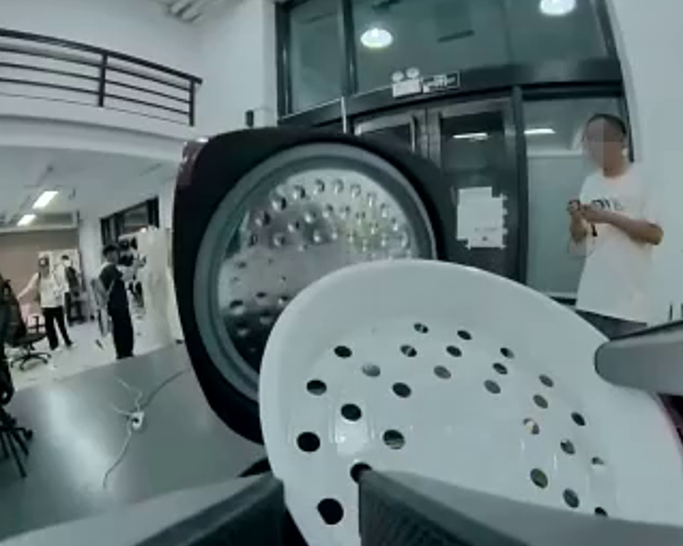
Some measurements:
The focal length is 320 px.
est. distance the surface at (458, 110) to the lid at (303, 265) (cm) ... 315
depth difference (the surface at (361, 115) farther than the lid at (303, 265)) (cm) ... 299
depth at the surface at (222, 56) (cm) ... 376
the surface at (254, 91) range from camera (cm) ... 356
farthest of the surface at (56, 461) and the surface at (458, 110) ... surface at (458, 110)
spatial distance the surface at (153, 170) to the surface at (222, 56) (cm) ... 176
